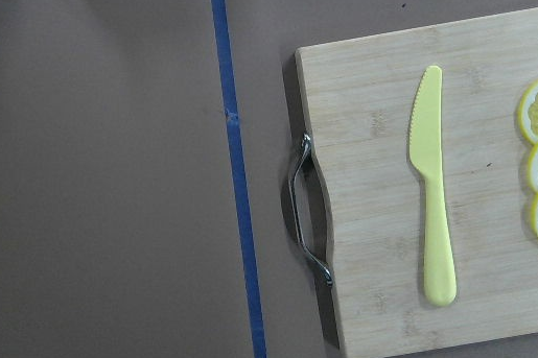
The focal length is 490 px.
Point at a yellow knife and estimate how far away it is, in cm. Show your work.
Location: (431, 185)
Edge pixels: (423, 77), (438, 305)
Span in the image = sqrt((438 - 423)^2 + (305 - 77)^2) = 228 px
True span ≈ 16.9 cm
Distance = focal length * true span / span in the image = 490 * 16.9 / 228 = 36.3 cm
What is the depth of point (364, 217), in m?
0.36
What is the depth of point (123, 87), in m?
0.36
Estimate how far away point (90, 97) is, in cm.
36.4
